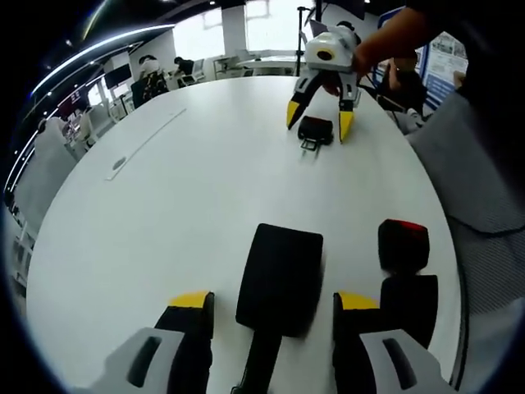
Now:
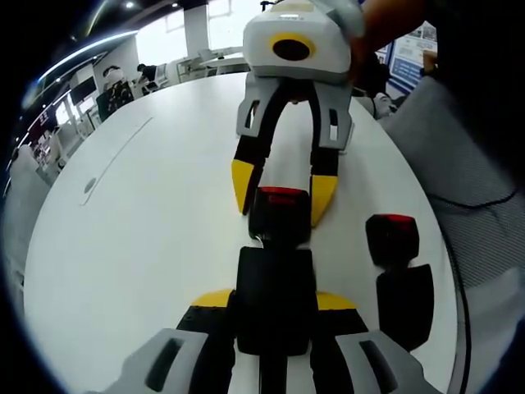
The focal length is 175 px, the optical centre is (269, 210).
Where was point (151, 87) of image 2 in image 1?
[187, 80]
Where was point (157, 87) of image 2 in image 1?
[194, 81]
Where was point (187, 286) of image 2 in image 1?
[201, 262]
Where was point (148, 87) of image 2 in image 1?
[185, 80]
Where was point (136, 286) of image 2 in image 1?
[152, 257]
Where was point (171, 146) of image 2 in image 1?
[203, 137]
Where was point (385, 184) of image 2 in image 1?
[403, 194]
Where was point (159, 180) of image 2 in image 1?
[189, 166]
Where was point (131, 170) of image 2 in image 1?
[163, 154]
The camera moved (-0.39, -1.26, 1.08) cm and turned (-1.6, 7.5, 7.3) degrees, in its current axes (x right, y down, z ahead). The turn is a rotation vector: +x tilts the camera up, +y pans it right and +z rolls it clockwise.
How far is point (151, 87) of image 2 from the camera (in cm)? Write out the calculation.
In image 1: (187, 80)
Lens distortion: too large to triangulate
Estimated depth ≈ 267.8 cm
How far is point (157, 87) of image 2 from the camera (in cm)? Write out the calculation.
In image 1: (194, 81)
Lens distortion: too large to triangulate
Estimated depth ≈ 281.4 cm
